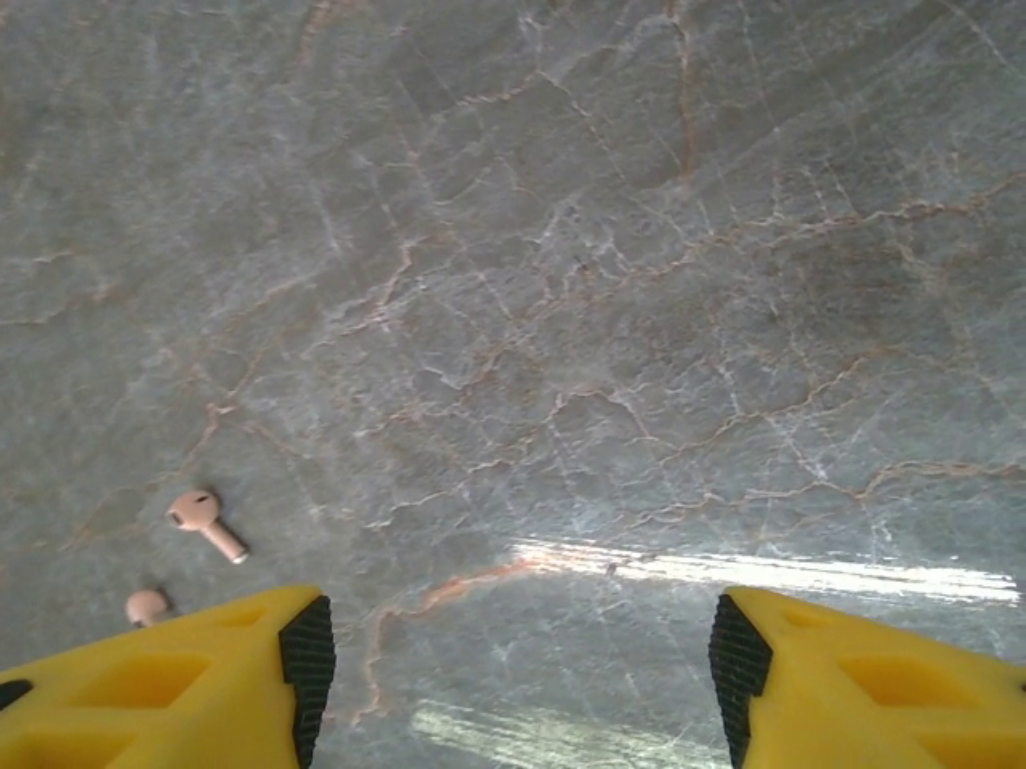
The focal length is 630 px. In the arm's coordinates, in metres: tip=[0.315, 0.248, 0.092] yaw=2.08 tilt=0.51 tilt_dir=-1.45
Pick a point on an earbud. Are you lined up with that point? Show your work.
Earbud: at (194, 511)
Going straight down, the gripper lands at: (657, 450)
Gap right in the picture ~ -0.165 m
Gap up in the picture ~ -0.049 m
Picture right, in the arm's axes = (cos(yaw), sin(yaw)) = (cos(2.08), sin(2.08)) = (-0.487, 0.873)
Picture up, in the arm's axes = (-sin(yaw), cos(yaw)) = (-0.873, -0.487)
Move = gap right * picture right + gap up * picture up = -0.165 * (-0.487, 0.873) + (-0.049) * (-0.873, -0.487) = (0.123, -0.120) m
Target = tip + move = (0.315, 0.248) + (0.123, -0.120) = (0.438, 0.128) m
Length of the move = sqrt(0.123**2 + (-0.120)**2) = 0.172 m
Lined up (within 0.02 m)? 0.172 >= 0.02, so no
